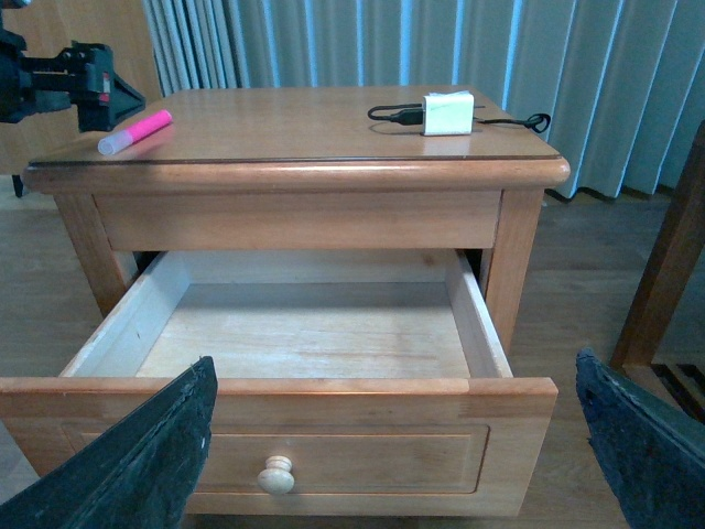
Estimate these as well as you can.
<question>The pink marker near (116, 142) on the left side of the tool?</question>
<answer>yes</answer>
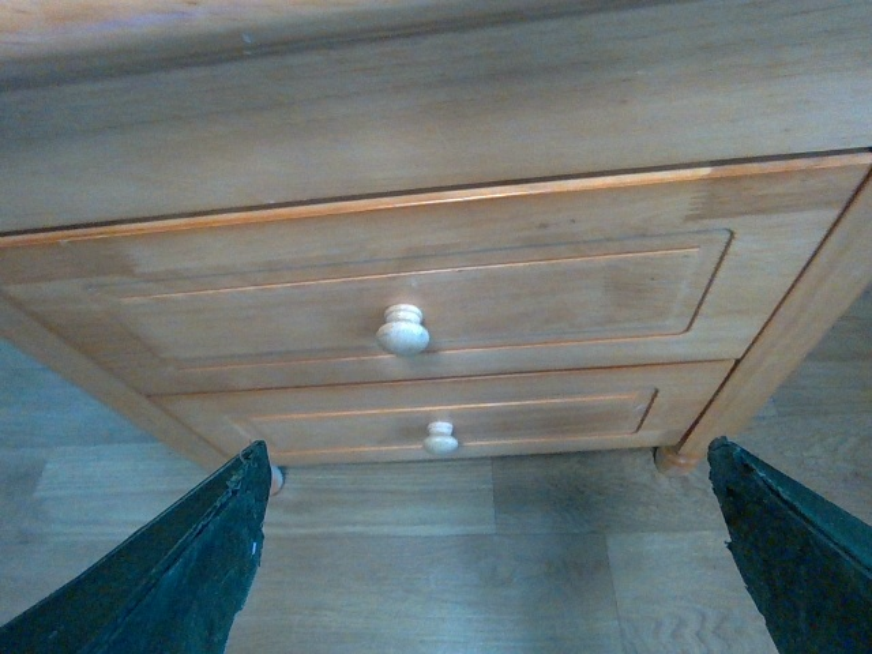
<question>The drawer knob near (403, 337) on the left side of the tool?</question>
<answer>yes</answer>
